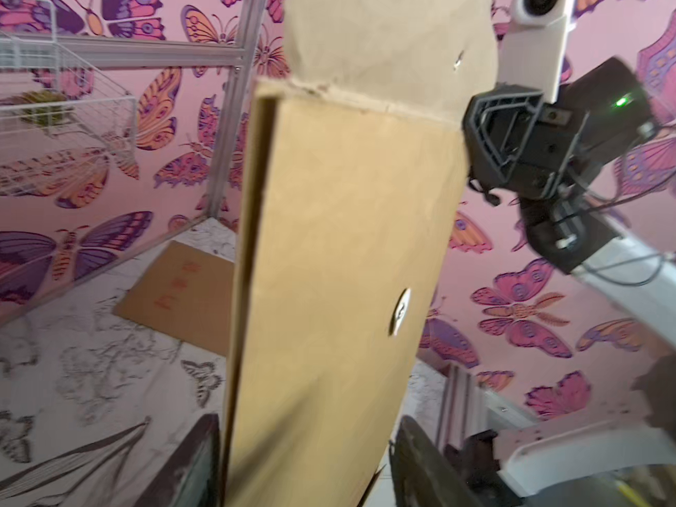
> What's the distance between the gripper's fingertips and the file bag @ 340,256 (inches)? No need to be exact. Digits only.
2
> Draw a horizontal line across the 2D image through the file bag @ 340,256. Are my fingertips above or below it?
below
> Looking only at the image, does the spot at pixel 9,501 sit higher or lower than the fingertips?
lower
